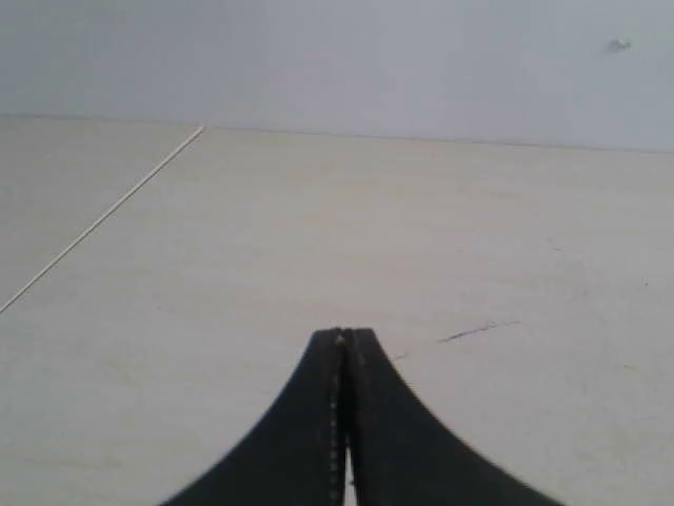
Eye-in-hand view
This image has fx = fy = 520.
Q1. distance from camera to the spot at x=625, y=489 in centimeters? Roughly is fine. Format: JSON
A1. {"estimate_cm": 29}

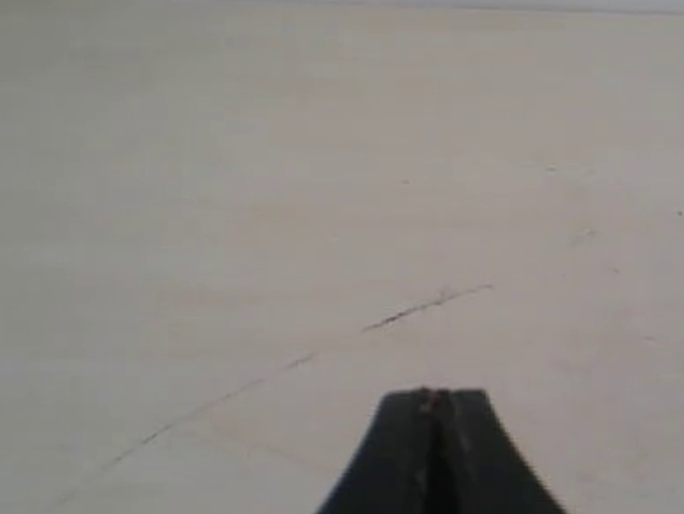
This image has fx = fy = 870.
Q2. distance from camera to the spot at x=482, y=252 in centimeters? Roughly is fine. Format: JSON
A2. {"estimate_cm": 43}

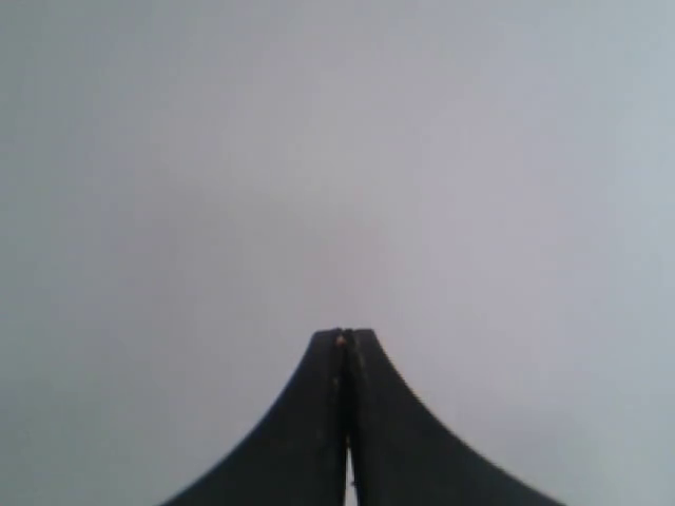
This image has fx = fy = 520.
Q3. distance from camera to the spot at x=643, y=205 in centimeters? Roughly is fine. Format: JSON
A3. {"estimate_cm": 35}

